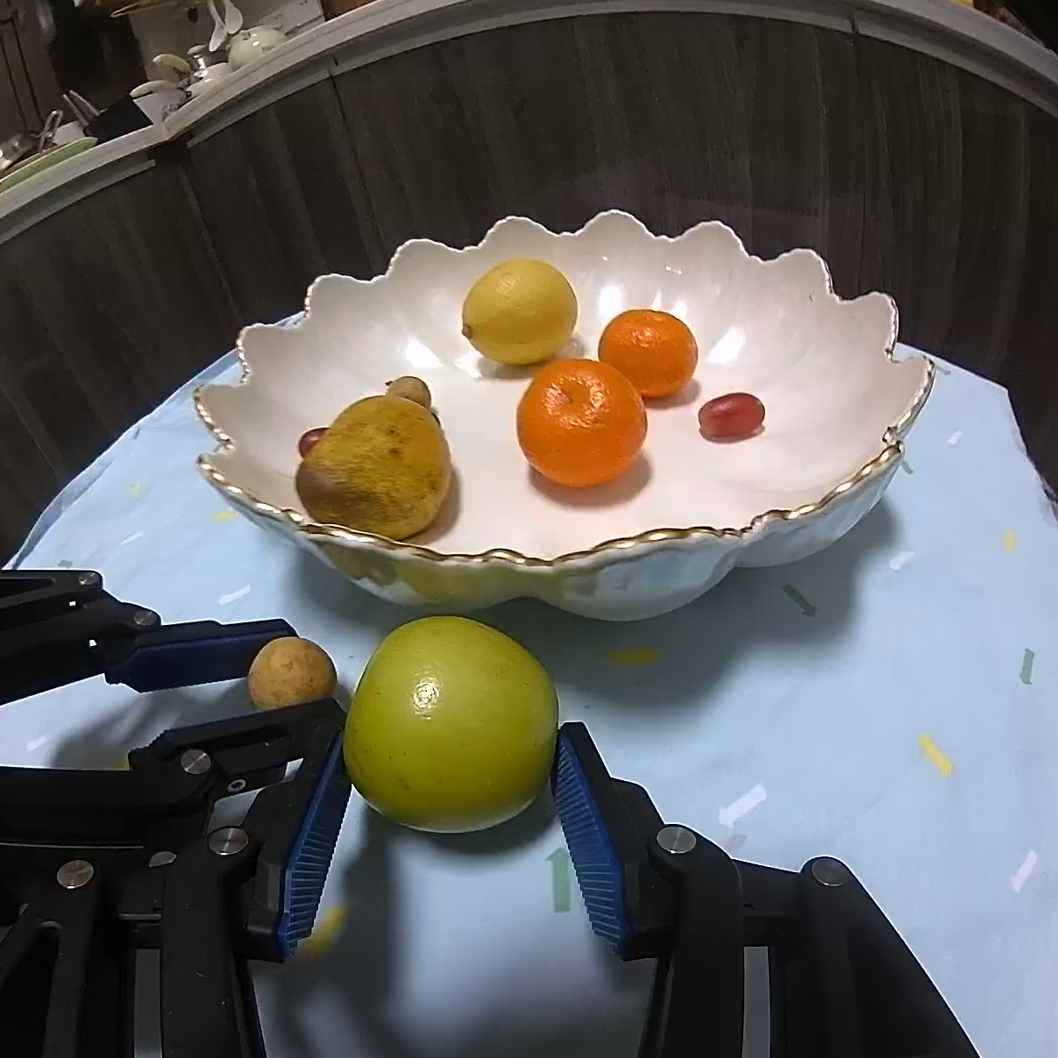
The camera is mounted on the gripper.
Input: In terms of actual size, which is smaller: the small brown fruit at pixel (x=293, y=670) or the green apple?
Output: the small brown fruit
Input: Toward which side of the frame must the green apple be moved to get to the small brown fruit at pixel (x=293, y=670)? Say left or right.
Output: left
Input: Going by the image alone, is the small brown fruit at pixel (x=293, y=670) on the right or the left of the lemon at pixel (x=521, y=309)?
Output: left
